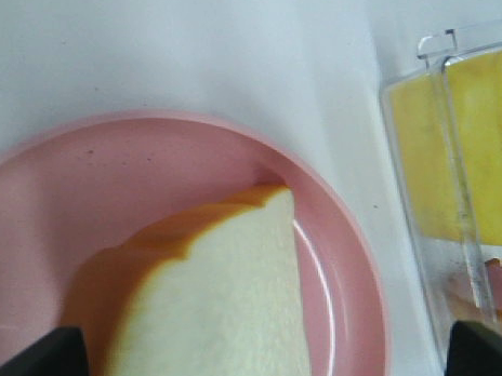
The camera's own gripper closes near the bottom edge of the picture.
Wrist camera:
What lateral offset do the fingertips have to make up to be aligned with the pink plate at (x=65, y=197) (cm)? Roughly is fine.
Probably 8 centimetres left.
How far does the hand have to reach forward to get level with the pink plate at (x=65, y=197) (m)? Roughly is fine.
Roughly 0.10 metres ahead of the tips.
